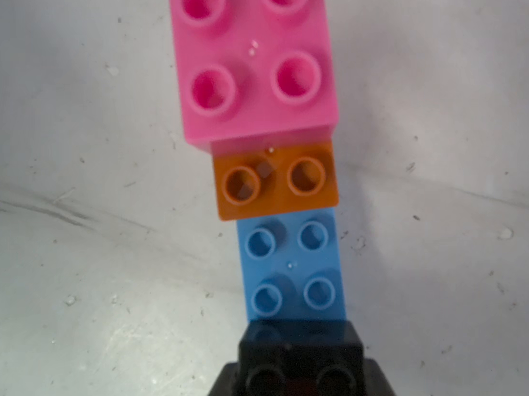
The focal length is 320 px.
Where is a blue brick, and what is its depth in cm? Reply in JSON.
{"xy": [292, 263], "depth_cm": 10.0}
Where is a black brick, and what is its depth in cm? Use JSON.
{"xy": [301, 363], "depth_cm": 7.9}
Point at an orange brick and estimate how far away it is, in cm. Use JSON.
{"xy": [277, 187], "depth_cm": 8.3}
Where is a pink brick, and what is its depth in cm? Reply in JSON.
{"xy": [254, 49], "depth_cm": 6.6}
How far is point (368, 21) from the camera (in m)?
0.12
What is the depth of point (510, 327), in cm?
11.8
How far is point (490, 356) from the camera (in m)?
0.12
